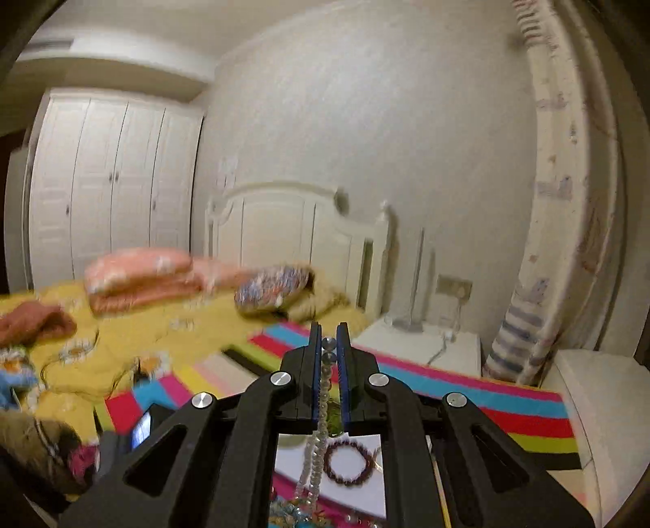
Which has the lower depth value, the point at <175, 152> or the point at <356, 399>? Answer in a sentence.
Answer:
Between the point at <175, 152> and the point at <356, 399>, the one that comes first in depth is the point at <356, 399>.
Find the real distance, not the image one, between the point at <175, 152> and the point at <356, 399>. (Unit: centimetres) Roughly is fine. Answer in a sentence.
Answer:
The distance of the point at <175, 152> from the point at <356, 399> is about 261 centimetres.
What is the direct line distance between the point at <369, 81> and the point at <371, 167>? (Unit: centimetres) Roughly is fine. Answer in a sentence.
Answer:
The point at <371, 167> lies at a distance from the point at <369, 81> of about 57 centimetres.
